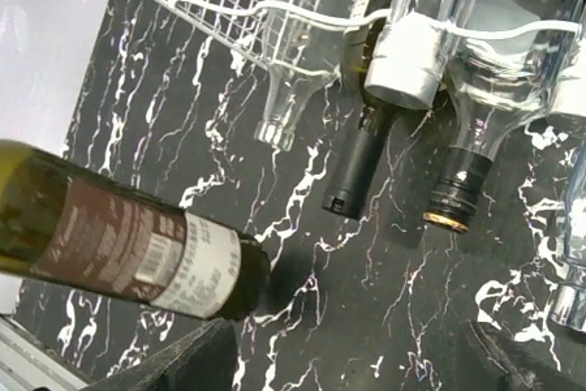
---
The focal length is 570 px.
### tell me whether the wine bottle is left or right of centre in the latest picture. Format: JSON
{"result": "left"}

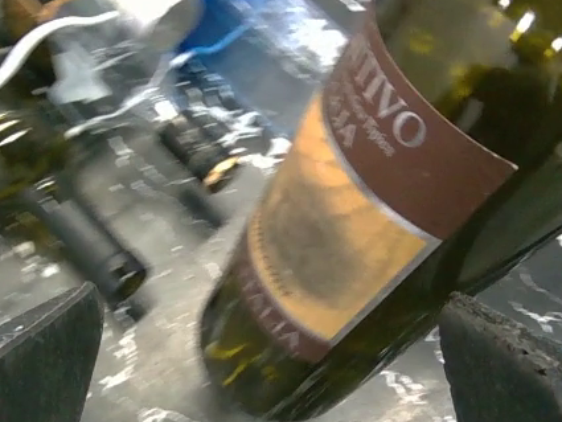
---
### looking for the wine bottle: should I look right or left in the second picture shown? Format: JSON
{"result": "right"}

